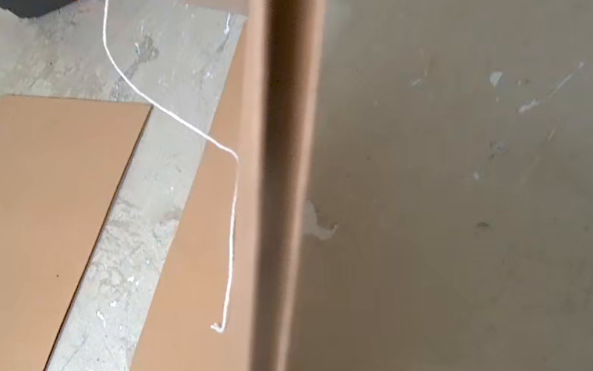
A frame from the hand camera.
distance camera the point at column 10, row 121 Answer: About 48.6 cm.
depth of the point at column 91, row 181 Answer: About 38.7 cm.
Determine the additional camera distance of the point at column 10, row 126 over the point at column 501, row 16. Answer: About 20.0 cm.
Estimate the distance from the camera to the point at column 581, row 257. Answer: About 21.9 cm.
